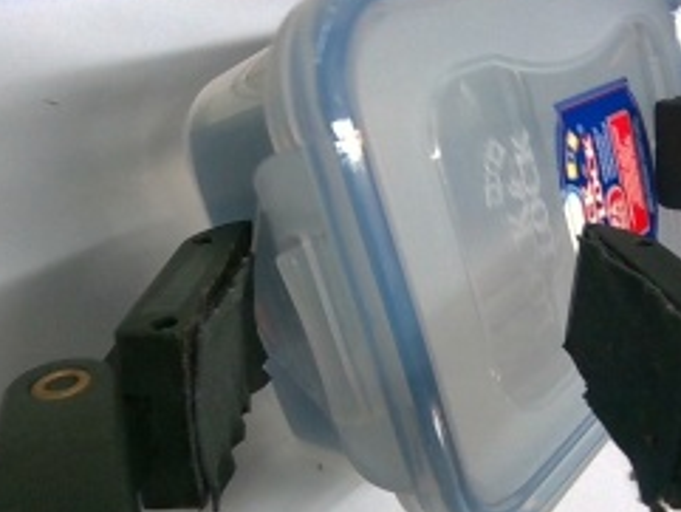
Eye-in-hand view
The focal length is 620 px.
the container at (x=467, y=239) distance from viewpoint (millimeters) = 83
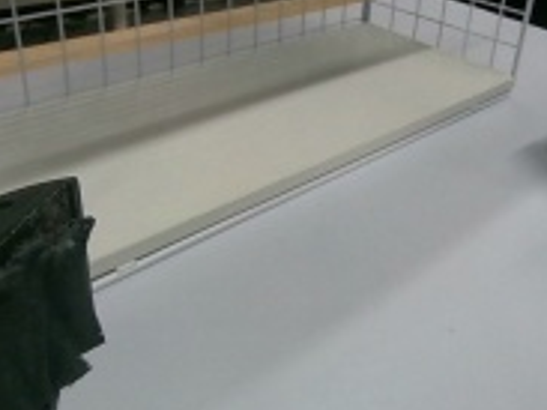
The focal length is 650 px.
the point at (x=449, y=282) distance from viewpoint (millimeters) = 302
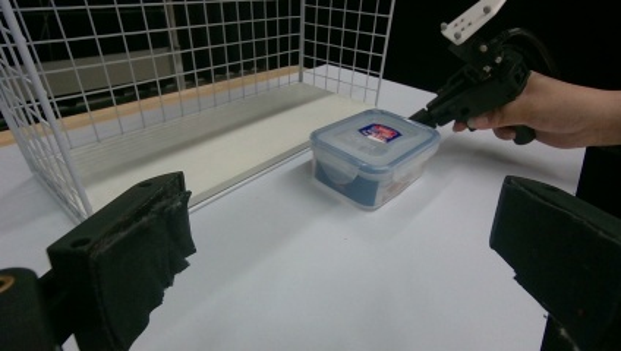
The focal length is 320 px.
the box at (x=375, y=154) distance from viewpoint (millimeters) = 289
